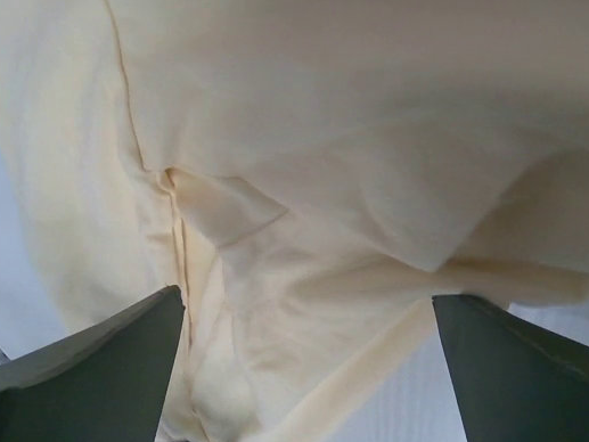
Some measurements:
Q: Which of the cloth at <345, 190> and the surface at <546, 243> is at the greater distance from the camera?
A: That would be the cloth at <345, 190>.
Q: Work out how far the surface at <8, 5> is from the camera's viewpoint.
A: The depth is 0.185m.
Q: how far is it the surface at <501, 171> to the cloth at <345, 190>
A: Looks like 0.046m.
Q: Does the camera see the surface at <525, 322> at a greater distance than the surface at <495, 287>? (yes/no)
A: No.
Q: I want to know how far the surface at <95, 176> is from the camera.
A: 0.211m or so.
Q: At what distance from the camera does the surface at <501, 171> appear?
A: Estimated at 0.112m.
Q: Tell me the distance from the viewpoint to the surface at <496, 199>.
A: It's about 0.117m away.
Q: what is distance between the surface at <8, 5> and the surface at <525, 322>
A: ~0.218m
